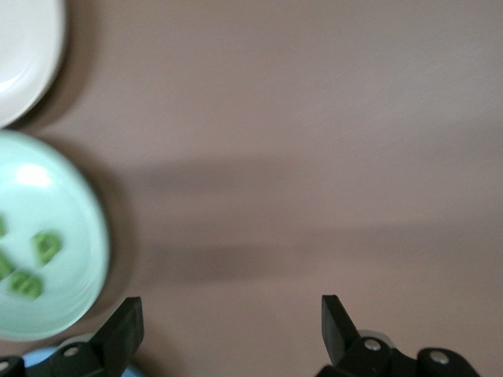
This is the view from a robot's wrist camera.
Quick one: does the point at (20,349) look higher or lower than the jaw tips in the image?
lower
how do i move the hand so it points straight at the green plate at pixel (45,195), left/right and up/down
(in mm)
left by 182, up by 40
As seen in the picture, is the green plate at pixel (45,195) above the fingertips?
yes
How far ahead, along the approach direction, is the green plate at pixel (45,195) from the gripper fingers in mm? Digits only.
125
